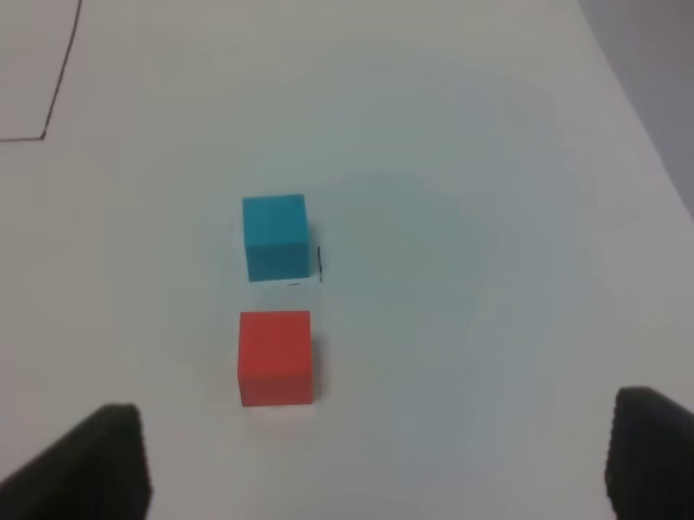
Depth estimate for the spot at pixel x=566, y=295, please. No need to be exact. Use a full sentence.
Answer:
The distance from the camera to the spot at pixel x=566, y=295 is 0.44 meters.
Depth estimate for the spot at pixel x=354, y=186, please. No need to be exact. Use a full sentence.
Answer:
The distance from the camera to the spot at pixel x=354, y=186 is 0.48 meters.
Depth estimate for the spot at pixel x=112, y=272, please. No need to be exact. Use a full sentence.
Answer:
The distance from the camera to the spot at pixel x=112, y=272 is 0.42 meters.
